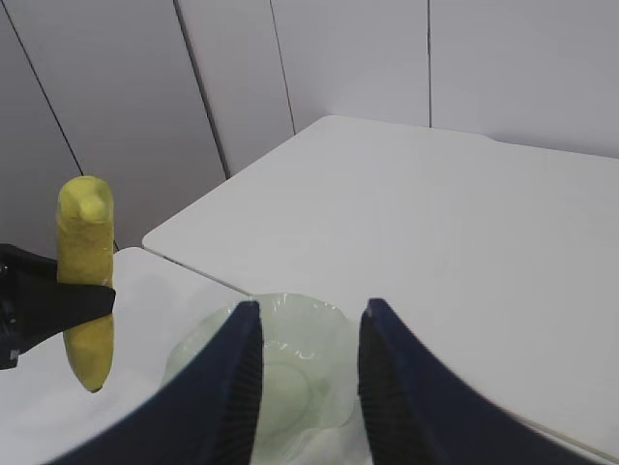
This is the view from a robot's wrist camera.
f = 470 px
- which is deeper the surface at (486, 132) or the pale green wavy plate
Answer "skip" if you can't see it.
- the surface at (486, 132)
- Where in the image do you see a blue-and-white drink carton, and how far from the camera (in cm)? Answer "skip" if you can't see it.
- skip
